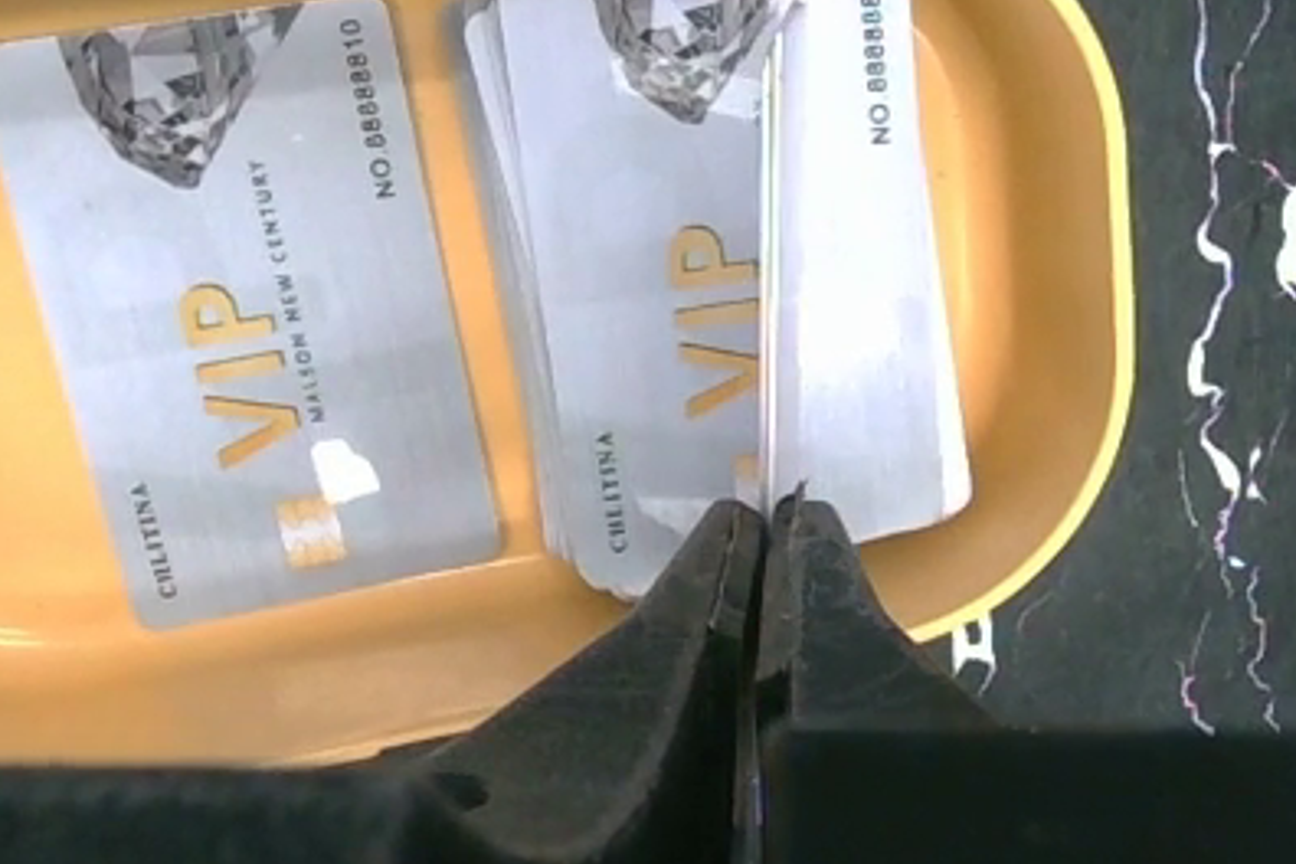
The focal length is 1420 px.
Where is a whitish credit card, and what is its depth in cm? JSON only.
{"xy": [204, 139], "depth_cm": 19.2}
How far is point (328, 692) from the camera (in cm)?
19.8
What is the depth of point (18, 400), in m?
0.196
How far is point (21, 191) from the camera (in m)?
0.189
